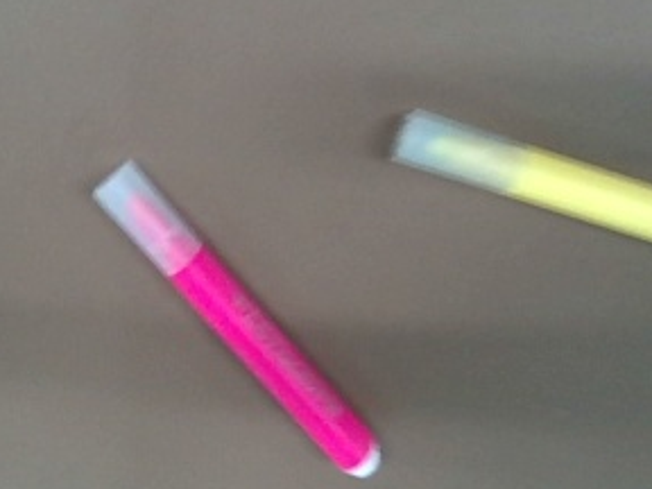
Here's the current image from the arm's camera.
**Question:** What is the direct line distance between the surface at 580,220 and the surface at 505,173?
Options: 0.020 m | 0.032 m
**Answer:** 0.032 m

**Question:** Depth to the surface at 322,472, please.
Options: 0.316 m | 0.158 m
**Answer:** 0.316 m

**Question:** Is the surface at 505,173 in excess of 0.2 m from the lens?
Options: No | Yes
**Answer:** Yes

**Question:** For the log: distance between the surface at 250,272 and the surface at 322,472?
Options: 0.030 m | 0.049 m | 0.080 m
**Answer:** 0.080 m

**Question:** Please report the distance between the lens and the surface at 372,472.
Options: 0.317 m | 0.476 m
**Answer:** 0.317 m

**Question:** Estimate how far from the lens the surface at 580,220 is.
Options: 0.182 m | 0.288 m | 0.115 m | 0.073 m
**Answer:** 0.288 m

